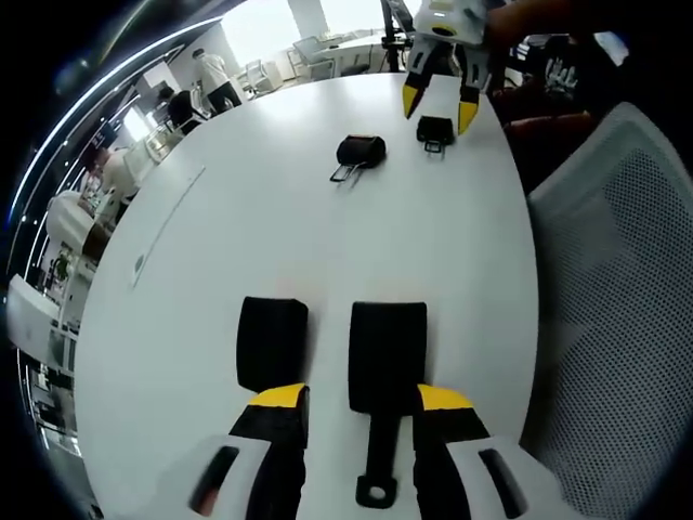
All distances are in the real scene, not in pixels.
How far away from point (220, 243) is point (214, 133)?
1.747 ft

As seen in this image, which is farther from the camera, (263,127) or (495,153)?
(263,127)

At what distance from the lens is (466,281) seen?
0.182 meters

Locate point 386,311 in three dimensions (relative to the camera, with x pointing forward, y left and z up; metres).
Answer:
(0.152, -0.019, -0.024)

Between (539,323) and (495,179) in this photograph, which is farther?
(495,179)

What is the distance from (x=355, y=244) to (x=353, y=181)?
91 millimetres

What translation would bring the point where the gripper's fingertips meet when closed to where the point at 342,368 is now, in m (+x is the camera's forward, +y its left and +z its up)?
(0.055, 0.015, -0.015)

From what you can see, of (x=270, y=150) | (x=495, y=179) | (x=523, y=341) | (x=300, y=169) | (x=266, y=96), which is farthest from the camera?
(x=266, y=96)

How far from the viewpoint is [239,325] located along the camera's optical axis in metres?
0.170

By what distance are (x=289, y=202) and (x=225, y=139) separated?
0.408 m

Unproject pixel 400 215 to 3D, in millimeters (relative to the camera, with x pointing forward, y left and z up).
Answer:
(223, -43, 61)

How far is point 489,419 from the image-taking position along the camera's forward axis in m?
0.130

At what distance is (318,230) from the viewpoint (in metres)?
0.234

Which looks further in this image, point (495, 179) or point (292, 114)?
point (292, 114)

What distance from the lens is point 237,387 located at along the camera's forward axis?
0.176 m

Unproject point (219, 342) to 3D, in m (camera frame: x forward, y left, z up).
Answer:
(0.199, 0.143, -0.069)

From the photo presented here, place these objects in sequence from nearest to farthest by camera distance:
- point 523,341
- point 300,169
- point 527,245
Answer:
1. point 523,341
2. point 527,245
3. point 300,169

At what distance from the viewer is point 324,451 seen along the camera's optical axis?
142mm

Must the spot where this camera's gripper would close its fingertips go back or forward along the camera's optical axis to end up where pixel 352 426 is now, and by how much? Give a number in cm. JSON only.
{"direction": "forward", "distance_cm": 3.3}

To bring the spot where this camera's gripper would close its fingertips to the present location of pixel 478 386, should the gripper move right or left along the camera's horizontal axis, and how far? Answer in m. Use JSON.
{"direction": "right", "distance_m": 0.089}

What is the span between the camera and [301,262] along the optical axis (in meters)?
0.220

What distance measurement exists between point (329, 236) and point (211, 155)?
45.3cm

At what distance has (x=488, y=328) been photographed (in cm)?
16.1

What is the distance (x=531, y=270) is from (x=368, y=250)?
0.524 feet

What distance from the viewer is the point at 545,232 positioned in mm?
178

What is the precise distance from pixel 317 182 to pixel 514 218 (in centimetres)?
23.6

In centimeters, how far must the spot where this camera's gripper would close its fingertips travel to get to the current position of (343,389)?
5.8
